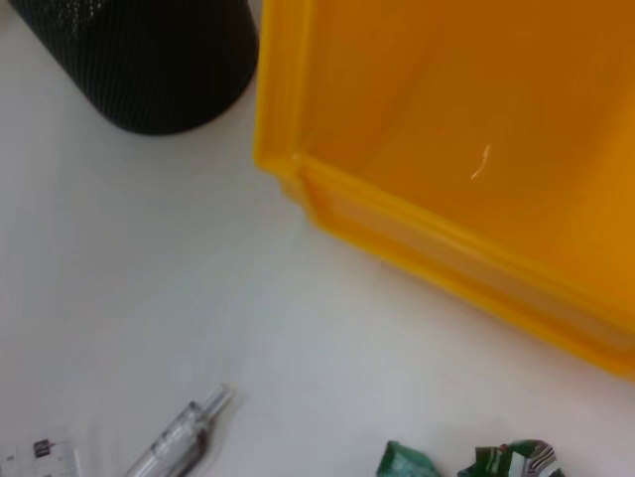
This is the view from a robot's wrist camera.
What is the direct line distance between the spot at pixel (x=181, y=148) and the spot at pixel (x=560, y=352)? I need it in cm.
16.4 cm

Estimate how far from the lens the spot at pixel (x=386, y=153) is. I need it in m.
0.235 m

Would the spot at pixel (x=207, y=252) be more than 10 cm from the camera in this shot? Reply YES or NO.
YES

